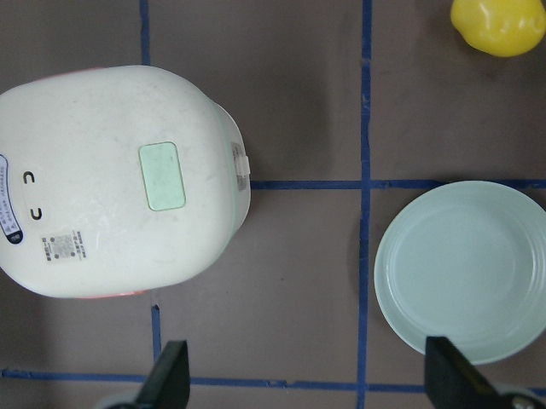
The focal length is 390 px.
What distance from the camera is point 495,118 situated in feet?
1.371

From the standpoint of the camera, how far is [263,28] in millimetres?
426

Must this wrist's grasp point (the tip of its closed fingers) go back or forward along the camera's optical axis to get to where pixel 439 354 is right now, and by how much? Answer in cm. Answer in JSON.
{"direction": "back", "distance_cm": 2.4}

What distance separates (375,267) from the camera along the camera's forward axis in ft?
1.384

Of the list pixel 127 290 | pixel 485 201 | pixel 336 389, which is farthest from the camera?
pixel 336 389

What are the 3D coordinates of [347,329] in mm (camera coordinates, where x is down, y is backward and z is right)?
(149, -459, 81)

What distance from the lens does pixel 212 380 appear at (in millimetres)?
481

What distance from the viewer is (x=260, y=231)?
45.3 cm

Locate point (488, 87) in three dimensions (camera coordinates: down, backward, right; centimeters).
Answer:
(-12.1, -41.4, 22.2)

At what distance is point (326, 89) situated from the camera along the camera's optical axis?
1.403 feet

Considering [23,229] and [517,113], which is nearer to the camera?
[23,229]

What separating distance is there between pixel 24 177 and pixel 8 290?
0.305m

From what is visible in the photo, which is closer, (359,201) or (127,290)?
(127,290)

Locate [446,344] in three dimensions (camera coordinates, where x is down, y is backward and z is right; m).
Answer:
(0.051, -0.140, 0.060)

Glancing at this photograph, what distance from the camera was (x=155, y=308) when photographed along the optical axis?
18.77 inches

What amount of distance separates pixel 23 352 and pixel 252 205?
35.3cm

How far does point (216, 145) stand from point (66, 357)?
393 mm

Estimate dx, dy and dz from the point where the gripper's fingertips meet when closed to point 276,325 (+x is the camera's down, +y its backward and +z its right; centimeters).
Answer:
(8.5, -30.5, -1.2)

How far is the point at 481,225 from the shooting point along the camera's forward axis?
424 mm

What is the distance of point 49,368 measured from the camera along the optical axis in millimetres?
499

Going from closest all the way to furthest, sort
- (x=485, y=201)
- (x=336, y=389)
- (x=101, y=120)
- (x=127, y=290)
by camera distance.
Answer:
(x=101, y=120) < (x=127, y=290) < (x=485, y=201) < (x=336, y=389)

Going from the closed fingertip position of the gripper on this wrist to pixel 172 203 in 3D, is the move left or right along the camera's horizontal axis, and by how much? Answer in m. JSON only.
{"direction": "left", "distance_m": 0.082}

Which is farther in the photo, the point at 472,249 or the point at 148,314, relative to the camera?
the point at 148,314

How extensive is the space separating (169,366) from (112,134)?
0.184 m

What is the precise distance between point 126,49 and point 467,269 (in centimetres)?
45.1

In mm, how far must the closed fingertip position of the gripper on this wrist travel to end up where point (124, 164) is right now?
176

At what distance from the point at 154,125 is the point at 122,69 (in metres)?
0.049
